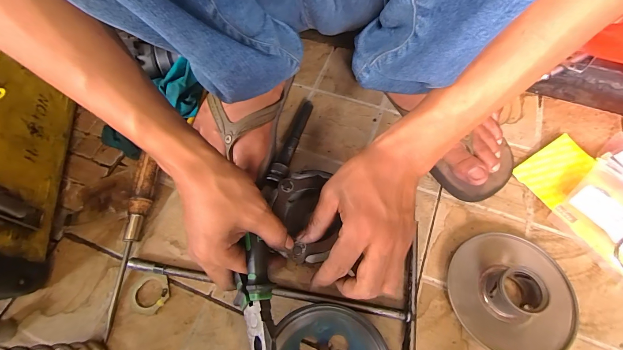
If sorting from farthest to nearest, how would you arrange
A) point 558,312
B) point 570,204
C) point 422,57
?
point 570,204 > point 558,312 > point 422,57

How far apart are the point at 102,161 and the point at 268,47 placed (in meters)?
0.277

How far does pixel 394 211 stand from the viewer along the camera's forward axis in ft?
0.850

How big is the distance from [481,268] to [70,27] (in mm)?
419

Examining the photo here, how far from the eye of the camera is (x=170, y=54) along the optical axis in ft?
1.353

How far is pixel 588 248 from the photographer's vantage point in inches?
12.54

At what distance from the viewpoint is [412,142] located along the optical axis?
0.867ft

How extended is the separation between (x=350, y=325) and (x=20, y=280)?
1.084 ft

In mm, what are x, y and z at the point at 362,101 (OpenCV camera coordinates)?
(71, -104, 424)

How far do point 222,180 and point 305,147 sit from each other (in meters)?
0.160

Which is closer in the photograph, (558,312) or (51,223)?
(558,312)

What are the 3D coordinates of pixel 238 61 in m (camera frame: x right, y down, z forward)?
(-0.058, -0.091, 0.239)

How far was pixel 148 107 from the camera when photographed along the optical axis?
24.0 centimetres

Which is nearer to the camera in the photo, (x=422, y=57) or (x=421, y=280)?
(x=422, y=57)

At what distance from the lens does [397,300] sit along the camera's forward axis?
1.013 ft

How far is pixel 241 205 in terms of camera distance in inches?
9.88

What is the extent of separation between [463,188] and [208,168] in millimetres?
277

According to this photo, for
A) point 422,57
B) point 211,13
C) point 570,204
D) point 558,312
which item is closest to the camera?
point 422,57

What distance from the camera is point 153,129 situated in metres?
0.238

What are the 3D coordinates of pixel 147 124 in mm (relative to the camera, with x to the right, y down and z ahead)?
(-129, -39, 236)

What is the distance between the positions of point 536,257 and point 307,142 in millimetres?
283

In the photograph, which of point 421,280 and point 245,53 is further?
point 421,280

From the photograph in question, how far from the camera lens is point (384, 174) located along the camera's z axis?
10.38 inches
